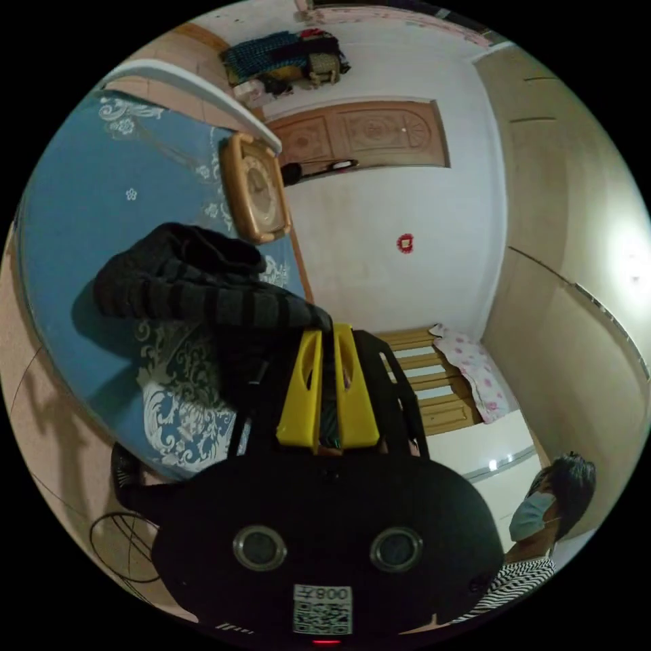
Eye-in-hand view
Query: Quick one: depth of the surface at (451, 302)? No need to be exact. Tell me briefly.
Result: Somewhere near 3.0 metres.
Query: What's the length of the vector from the surface at (412, 172) to the surface at (451, 302)? No need to be exact. Answer in a sentence.
Result: That's roughly 2.2 metres.
Query: The surface at (412, 172) — depth? No need to be exact. Answer in a sentence.
Result: It's roughly 1.8 metres from the lens.
Query: What is the distance between the camera and the surface at (456, 413)? No need to be exact. Answer in a sentence.
Result: It's about 2.0 metres away.
